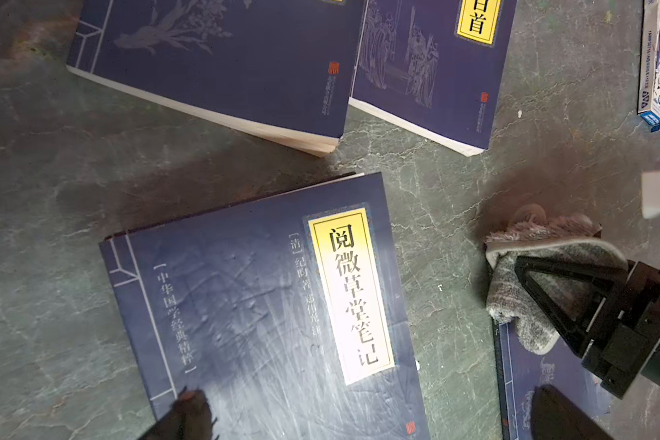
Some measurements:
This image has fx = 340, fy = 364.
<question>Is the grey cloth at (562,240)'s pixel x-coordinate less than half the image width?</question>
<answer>no</answer>
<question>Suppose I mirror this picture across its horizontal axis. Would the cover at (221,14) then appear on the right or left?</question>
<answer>left</answer>
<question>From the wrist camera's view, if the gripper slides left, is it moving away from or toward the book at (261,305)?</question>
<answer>toward</answer>
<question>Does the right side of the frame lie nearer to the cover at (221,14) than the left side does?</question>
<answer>no</answer>
